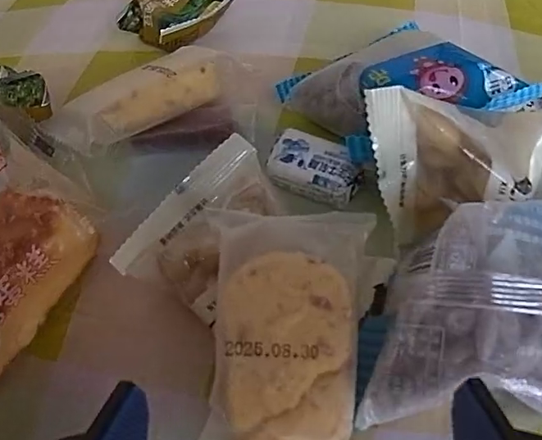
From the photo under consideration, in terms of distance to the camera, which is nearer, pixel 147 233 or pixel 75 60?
pixel 147 233

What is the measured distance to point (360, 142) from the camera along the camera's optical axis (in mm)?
169

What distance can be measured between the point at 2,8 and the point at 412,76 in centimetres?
31.2

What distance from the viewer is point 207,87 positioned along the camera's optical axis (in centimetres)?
20.7

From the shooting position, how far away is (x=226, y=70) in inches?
8.31

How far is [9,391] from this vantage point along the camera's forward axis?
6.35 inches

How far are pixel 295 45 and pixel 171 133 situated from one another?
8.7 cm

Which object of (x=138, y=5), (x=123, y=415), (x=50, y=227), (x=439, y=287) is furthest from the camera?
(x=138, y=5)

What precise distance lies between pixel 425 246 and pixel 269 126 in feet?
0.33

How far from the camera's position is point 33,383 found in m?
0.16

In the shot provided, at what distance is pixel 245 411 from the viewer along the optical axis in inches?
5.12

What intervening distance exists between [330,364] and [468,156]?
0.246ft

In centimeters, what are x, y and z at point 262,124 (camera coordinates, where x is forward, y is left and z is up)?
(22.0, 0.4, 4.2)

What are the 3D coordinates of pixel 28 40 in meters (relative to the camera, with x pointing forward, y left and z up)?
(0.285, 0.156, 0.117)

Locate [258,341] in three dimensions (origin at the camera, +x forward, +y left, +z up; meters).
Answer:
(0.134, 0.003, -0.033)

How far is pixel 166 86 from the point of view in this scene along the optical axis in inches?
7.69

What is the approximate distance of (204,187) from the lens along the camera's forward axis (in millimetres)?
177

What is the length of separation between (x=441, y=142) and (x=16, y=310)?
5.77 inches

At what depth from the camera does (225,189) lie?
177mm

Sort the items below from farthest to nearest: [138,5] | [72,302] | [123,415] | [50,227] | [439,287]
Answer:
[138,5] → [72,302] → [50,227] → [439,287] → [123,415]

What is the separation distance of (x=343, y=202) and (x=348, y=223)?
3.4cm

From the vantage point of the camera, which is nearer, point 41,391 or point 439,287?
point 439,287

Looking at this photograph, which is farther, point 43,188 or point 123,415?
point 43,188
